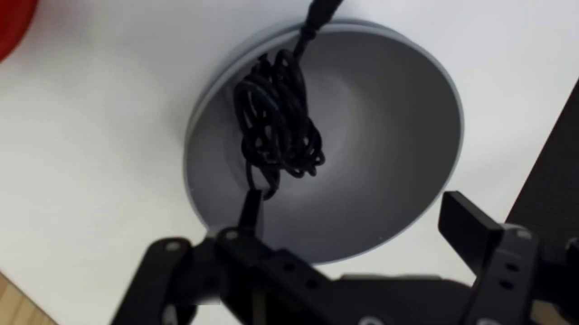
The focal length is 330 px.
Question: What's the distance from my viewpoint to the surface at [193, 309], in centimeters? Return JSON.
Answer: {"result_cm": 11.1}

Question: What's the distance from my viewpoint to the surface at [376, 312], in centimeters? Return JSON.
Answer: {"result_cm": 7.3}

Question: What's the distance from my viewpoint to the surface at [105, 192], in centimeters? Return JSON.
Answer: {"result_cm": 28.0}

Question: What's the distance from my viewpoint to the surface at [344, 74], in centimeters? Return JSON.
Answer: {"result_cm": 24.0}

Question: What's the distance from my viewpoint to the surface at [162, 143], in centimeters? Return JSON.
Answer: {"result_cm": 26.3}

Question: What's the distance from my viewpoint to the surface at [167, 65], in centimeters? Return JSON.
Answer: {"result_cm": 22.8}

